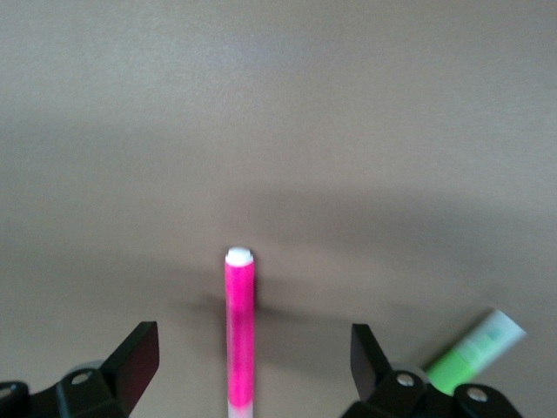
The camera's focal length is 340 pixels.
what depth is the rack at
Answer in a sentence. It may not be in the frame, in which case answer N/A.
N/A
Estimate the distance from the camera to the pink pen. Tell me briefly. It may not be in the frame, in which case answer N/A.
Estimated at 192 mm.
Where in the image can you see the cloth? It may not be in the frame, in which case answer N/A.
N/A
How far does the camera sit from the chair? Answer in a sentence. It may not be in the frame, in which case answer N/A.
N/A
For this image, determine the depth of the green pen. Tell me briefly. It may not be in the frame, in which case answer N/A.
189 mm from the camera.
